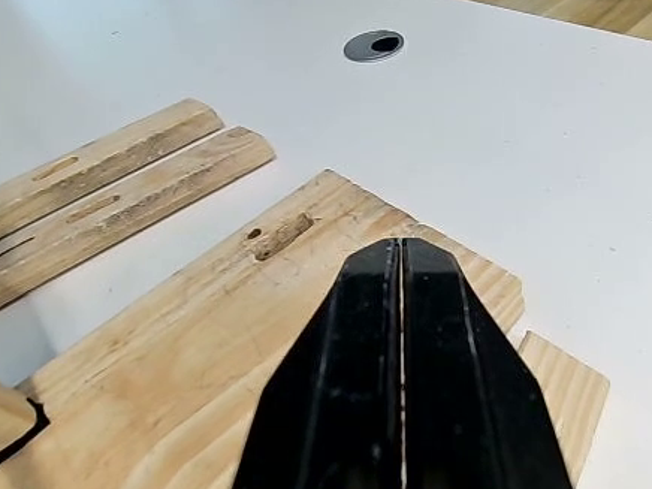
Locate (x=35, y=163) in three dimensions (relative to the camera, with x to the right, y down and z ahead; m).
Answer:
(-0.230, -0.065, 0.402)

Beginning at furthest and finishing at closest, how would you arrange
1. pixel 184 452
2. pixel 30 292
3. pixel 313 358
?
pixel 30 292 → pixel 184 452 → pixel 313 358

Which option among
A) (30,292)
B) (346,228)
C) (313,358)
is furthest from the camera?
(30,292)

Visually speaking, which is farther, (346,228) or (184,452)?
(346,228)

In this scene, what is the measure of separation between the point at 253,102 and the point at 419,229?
253 mm

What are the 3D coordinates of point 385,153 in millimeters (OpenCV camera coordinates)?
(42, -65, 320)

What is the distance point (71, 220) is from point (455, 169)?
0.254m

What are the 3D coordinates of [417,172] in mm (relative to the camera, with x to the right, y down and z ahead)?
(62, -48, 298)

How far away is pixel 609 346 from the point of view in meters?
0.187

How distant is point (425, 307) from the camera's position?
0.070 m

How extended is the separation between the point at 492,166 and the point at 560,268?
0.092 metres

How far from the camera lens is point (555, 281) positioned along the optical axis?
0.710ft

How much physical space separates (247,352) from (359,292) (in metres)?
0.125

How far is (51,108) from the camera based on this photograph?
1.558 ft

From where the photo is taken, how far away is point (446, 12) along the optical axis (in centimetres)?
46.0

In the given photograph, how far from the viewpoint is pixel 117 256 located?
299 mm

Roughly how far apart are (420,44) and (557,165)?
215mm

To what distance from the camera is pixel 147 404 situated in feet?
0.602

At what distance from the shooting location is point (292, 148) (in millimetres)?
345

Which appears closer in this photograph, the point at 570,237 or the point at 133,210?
the point at 570,237

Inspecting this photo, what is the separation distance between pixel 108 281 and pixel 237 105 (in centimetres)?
19.5

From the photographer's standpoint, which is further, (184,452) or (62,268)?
(62,268)

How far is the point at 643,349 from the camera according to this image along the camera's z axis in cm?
18.2
